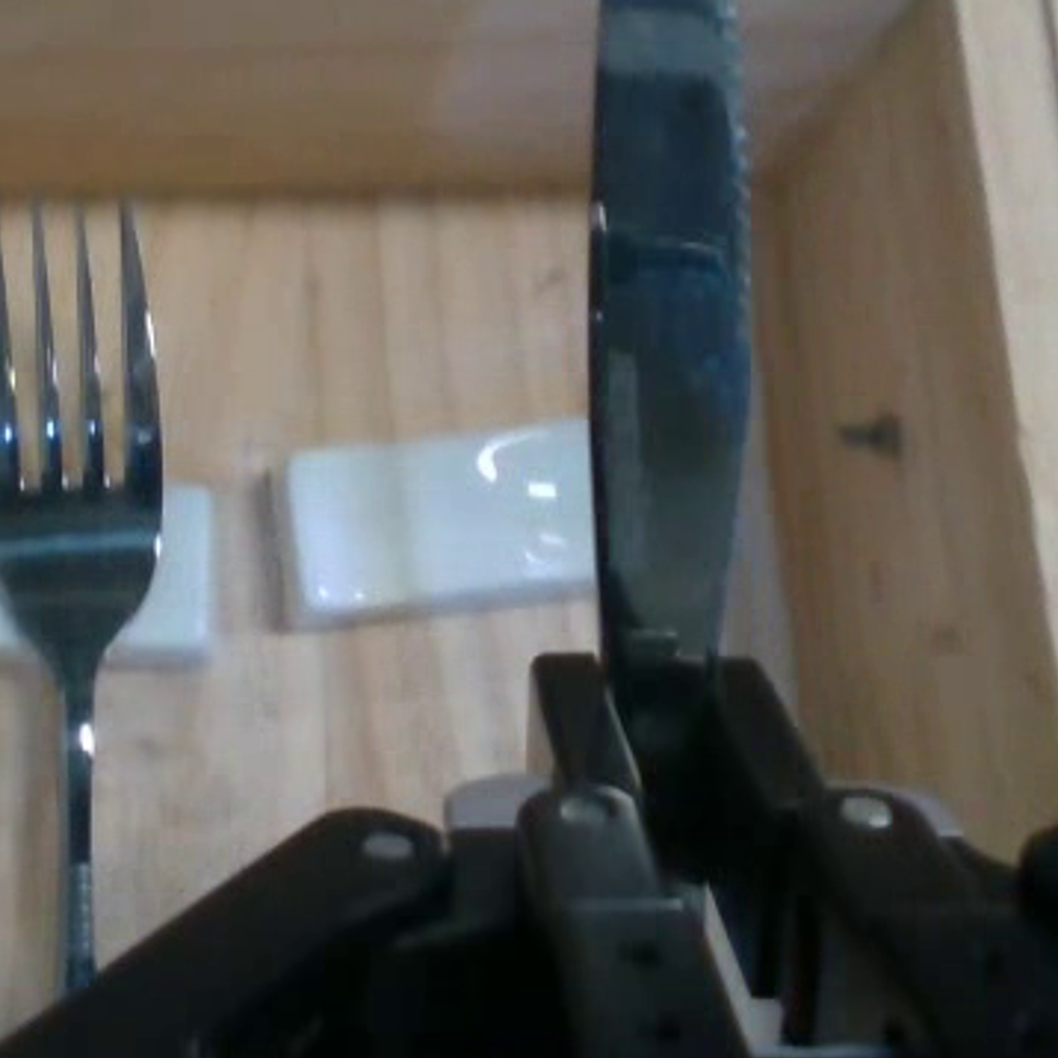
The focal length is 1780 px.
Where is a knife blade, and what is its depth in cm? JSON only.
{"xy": [672, 291], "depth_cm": 17.6}
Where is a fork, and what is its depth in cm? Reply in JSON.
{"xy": [66, 500], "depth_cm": 33.2}
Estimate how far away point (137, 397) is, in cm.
34.0
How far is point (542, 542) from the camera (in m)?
0.342
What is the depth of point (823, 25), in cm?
31.6
